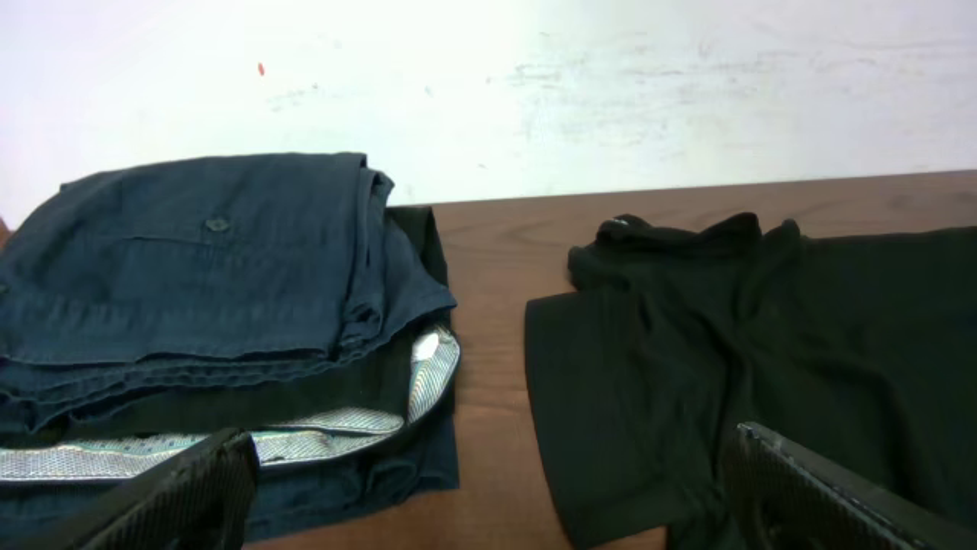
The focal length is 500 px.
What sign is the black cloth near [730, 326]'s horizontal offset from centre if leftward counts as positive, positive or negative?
Negative.
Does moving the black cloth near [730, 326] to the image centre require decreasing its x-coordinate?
Yes.
